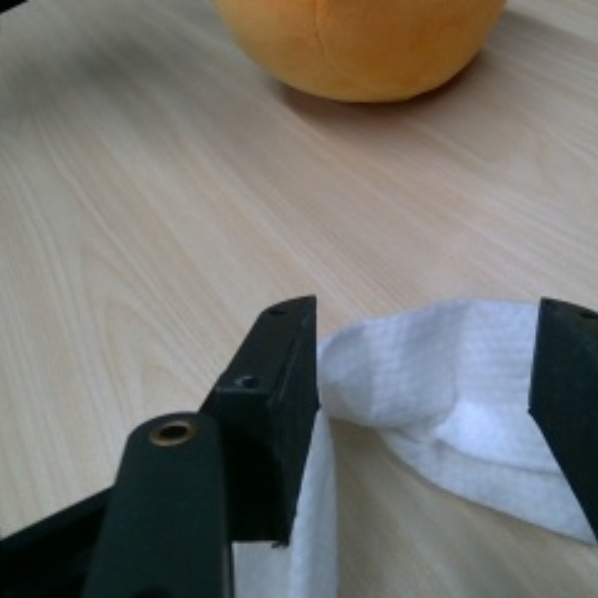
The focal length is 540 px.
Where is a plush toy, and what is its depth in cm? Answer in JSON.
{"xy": [357, 51], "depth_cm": 21.4}
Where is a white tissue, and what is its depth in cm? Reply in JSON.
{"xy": [427, 367], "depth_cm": 14.6}
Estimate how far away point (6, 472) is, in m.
0.186
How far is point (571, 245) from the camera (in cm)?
19.5
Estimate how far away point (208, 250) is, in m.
0.232
